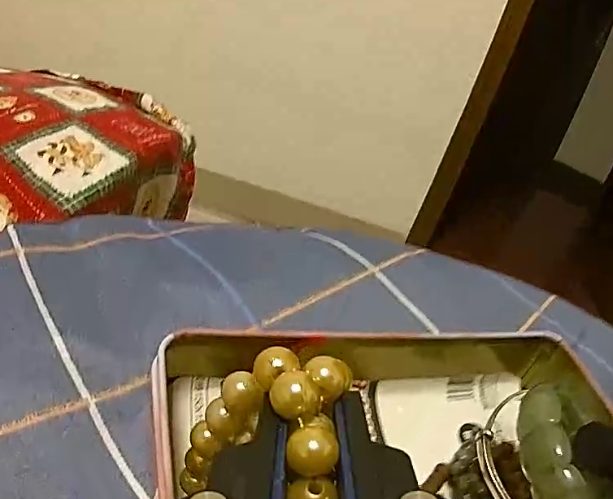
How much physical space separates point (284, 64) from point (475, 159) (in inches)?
70.22

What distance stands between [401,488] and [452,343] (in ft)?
0.473

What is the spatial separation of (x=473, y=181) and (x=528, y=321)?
7.393 ft

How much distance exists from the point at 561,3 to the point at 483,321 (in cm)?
290.9

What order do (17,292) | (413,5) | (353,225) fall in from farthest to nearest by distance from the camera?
(353,225) > (413,5) > (17,292)

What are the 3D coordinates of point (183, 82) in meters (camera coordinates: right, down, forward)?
(-0.337, -0.461, 1.296)

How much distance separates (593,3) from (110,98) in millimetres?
2962

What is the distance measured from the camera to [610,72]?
254.7 cm

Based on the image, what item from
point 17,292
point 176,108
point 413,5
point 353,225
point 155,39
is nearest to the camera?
point 17,292

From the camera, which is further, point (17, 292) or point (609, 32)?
point (609, 32)

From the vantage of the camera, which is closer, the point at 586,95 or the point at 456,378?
the point at 456,378

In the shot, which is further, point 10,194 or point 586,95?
point 586,95

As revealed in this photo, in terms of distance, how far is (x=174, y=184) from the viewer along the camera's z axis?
47.3 centimetres

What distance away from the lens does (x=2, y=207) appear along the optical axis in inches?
10.71

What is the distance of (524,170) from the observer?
2968 millimetres

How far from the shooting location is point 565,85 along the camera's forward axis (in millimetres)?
2639

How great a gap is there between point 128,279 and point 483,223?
197.7 centimetres

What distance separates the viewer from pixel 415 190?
1400 mm

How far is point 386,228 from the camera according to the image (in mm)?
1477

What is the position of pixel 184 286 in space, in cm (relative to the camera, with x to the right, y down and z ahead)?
(-6.1, 1.8, 24.7)

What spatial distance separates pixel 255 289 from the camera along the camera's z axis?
0.262m

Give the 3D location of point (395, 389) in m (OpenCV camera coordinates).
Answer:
(0.042, 0.066, 0.227)

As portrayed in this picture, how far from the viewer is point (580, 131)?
9.113 feet
